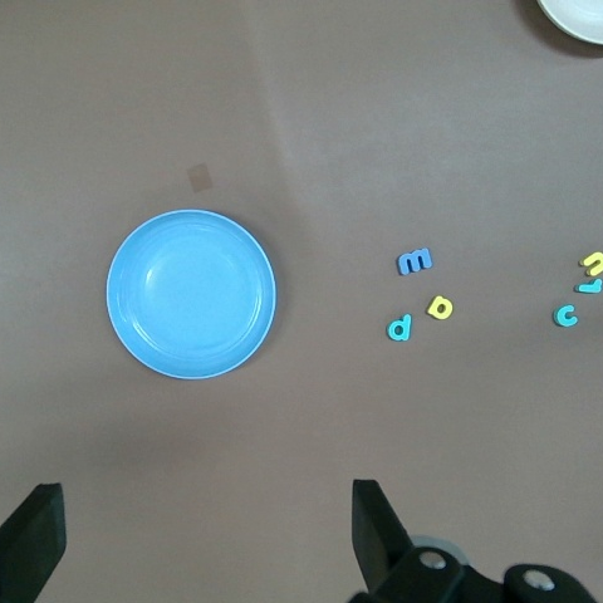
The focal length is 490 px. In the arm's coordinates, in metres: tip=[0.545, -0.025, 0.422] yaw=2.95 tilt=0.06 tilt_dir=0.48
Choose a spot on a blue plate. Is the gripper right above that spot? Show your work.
Blue plate: at (191, 288)
Spot straight below the gripper: (249, 315)
Error right in the picture ≈ -0.069 m
Error up in the picture ≈ 0.034 m
Picture right, in the arm's axes = (cos(yaw), sin(yaw)) = (cos(2.95), sin(2.95)) = (-0.982, 0.190)
Picture up, in the arm's axes = (-sin(yaw), cos(yaw)) = (-0.190, -0.982)
Move = error right × picture right + error up × picture up = -0.069 × (-0.982, 0.190) + 0.034 × (-0.190, -0.982) = (0.061, -0.046) m
Goal = tip + move = (0.545, -0.025) + (0.061, -0.046) = (0.606, -0.071) m
Length of the move = √(0.061² + (-0.046)²) = 0.076 m
Lined up (within 0.02 m)? 0.076 ≥ 0.02, so no
